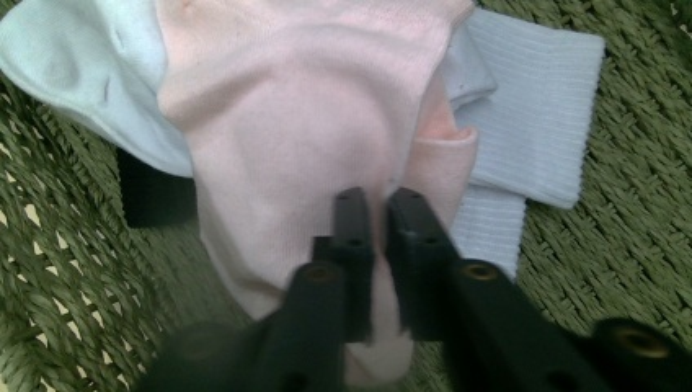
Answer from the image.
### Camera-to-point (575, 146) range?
Point (575, 146) sits about 13.4 cm away.

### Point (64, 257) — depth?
Roughly 12.2 cm.

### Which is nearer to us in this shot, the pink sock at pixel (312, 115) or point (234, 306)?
the pink sock at pixel (312, 115)

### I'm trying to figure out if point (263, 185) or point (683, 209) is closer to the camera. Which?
That would be point (263, 185).

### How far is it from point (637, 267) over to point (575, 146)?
roughly 6.0 cm

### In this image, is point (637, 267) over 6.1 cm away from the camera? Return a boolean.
true

